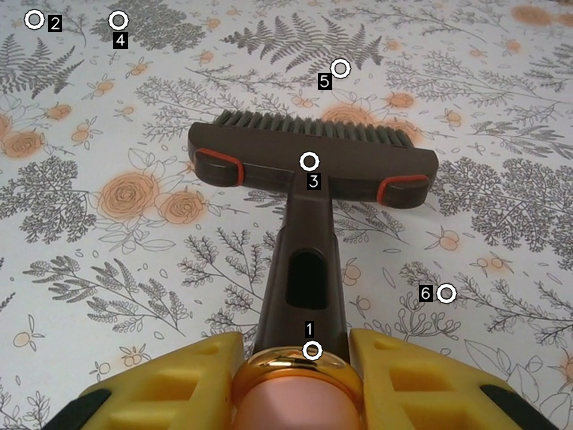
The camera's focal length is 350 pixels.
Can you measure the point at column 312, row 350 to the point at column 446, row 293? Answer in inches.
About 6.2 in, straight-line.
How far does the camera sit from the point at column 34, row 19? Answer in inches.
Roughly 14.4 in.
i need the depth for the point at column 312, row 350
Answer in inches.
Maybe 3.0 in.
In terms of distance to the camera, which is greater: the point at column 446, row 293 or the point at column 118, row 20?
the point at column 118, row 20
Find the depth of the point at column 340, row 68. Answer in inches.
Roughly 12.6 in from the viewpoint.
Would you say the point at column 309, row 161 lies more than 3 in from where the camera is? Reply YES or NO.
YES
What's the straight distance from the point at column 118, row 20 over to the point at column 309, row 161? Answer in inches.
They're about 12.7 in apart.
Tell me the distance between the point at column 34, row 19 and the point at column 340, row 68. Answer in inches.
~12.9 in
